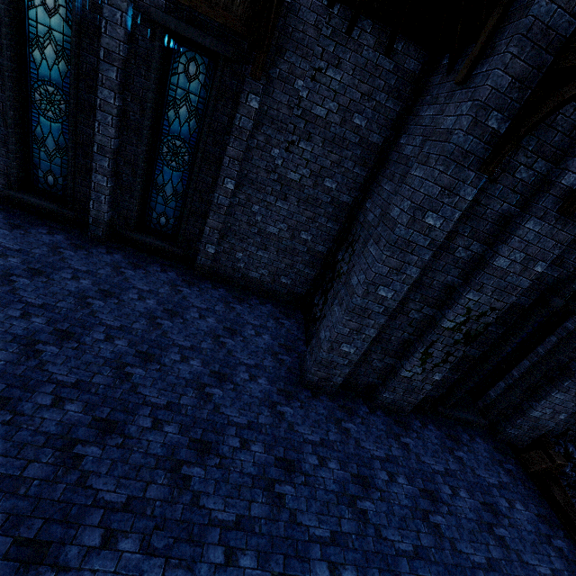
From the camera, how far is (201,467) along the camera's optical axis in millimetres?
4457

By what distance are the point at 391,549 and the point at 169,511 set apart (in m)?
3.47

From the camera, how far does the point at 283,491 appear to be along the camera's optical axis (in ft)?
15.2

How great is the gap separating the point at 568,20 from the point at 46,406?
28.5 feet

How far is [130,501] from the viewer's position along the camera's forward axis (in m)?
3.79

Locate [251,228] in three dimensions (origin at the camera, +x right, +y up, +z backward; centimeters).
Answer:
(-103, 169, -814)

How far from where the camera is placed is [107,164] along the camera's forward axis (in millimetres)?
7207

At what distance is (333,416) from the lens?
6.31 metres

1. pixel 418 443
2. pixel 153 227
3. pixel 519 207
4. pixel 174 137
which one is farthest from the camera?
pixel 153 227

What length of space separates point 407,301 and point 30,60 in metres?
9.97

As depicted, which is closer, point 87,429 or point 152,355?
point 87,429

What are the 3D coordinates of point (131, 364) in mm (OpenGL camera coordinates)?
(-2952, -1455, -5445)

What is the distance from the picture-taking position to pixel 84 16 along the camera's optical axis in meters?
6.03

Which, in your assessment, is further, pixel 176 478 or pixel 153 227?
pixel 153 227

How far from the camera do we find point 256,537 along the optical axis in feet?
13.1

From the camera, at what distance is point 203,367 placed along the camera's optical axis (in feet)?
19.8

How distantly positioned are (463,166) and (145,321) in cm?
673

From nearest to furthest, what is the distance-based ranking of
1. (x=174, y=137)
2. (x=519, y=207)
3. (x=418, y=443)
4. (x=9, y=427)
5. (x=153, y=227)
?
(x=9, y=427), (x=519, y=207), (x=418, y=443), (x=174, y=137), (x=153, y=227)

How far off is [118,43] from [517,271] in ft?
29.9

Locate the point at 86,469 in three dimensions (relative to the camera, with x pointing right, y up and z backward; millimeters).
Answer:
(-2721, -2454, -3896)

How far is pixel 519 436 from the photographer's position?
771cm

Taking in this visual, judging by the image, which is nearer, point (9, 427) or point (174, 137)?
point (9, 427)

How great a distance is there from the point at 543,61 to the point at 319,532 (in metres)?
7.19
